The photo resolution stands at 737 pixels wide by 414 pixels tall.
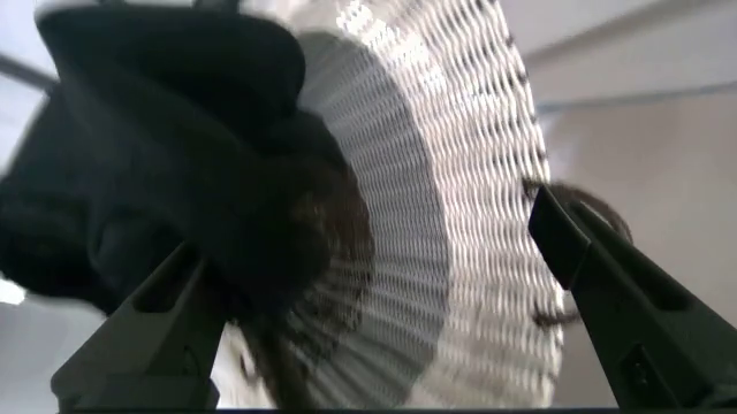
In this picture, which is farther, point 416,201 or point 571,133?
point 571,133

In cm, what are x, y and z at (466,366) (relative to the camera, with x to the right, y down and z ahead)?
(11.2, 17.9, 41.2)

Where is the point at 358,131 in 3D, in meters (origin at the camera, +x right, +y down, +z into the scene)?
(-0.010, -0.100, 0.502)

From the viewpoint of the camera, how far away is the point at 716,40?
0.714 meters

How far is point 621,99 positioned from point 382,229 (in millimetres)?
824

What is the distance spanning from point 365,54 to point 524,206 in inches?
8.90

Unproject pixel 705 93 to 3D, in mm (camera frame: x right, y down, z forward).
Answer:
(783, -258, 849)

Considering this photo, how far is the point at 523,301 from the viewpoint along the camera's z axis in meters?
0.382

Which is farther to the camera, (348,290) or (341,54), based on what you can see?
(348,290)

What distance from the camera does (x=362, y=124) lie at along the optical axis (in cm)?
48.8

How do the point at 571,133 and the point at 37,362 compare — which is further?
the point at 571,133

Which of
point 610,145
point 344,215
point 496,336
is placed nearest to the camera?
point 496,336

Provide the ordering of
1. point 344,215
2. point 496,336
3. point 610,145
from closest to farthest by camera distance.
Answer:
point 496,336 < point 344,215 < point 610,145

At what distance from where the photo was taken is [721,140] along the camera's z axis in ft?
2.626

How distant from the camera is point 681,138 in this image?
33.52 inches

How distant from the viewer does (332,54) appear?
1.327ft

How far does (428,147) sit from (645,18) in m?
0.608

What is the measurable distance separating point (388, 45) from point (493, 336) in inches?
12.87

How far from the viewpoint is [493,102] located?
0.351 m

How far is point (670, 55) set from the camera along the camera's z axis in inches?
30.60

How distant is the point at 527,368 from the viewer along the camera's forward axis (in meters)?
0.362

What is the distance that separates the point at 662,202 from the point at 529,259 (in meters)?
0.694

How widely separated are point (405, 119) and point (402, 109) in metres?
0.012
